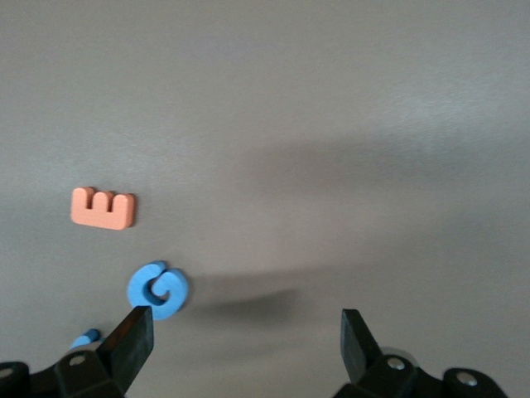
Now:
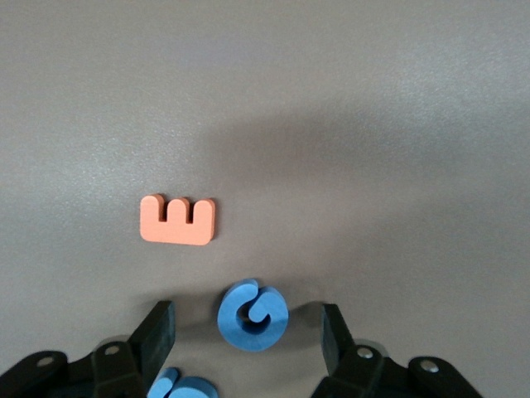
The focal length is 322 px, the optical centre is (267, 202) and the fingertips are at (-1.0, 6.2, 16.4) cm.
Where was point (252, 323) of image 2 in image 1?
[155, 296]
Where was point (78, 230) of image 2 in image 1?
[24, 211]
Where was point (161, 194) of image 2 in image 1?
[91, 187]
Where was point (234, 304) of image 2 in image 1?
[141, 280]
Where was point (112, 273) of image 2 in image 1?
[49, 247]
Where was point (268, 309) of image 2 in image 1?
[168, 286]
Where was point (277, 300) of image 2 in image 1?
[176, 279]
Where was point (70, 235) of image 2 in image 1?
[18, 215]
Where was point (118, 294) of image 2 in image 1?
[53, 265]
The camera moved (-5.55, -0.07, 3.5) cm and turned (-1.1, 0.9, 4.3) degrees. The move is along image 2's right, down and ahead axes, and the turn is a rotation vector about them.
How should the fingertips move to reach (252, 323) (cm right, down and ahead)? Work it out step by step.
Match in image 1: (155, 296)
Lens distortion: small
Without the rotation = (155, 296) rotated by (1.1, -0.9, -4.3) degrees = (157, 298)
Shift in x = 157 - 252 = -95 px
Pixels from centre = 157 - 267 = -110 px
Depth = (focal length * move right - pixels from centre * move ahead) / shift = (322 * (-5.55) - (-110) * 3.5) / (-95) = (-1787.1 - (-385)) / (-95) = -1402.1 / (-95) = 14.8 cm
Right of the camera = (x - centre x) * depth / focal length = (252 - 267) * 14.8 / 322 = -0.7 cm
Down from the camera = (y - centre y) * depth / focal length = (323 - 202) * 14.8 / 322 = 5.6 cm
From the fingertips = (right, down, depth) - fingertips = (-0.7, 5.6, 14.8) - (-1.0, 6.2, 16.4) = (0.3, -0.6, -1.6) cm
Would the fingertips close on that exact spot? yes
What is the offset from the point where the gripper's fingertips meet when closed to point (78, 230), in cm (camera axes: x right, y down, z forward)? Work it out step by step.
Match in image 1: (24, 211)
Lens distortion: small
Without the rotation = (24, 211) rotated by (1.1, -0.9, -4.3) degrees = (17, 223)
Shift in x = 17 - 78 = -61 px
Pixels from centre = 17 - 267 = -250 px
Depth = (focal length * move right - pixels from centre * move ahead) / shift = (322 * (-5.55) - (-250) * 3.5) / (-61) = (-1787.1 - (-875)) / (-61) = -912.1 / (-61) = 15.0 cm
Right of the camera = (x - centre x) * depth / focal length = (78 - 267) * 15.0 / 322 = -8.8 cm
Down from the camera = (y - centre y) * depth / focal length = (230 - 202) * 15.0 / 322 = 1.3 cm
From the fingertips = (right, down, depth) - fingertips = (-8.8, 1.3, 15.0) - (-1.0, 6.2, 16.4) = (-7.8, -4.9, -1.4) cm
Would the fingertips close on that exact spot? no
